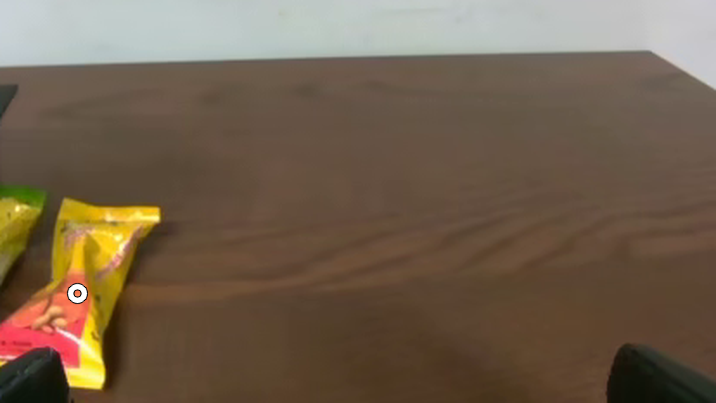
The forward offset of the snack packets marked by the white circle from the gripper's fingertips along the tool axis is 160mm.
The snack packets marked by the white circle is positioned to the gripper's left.
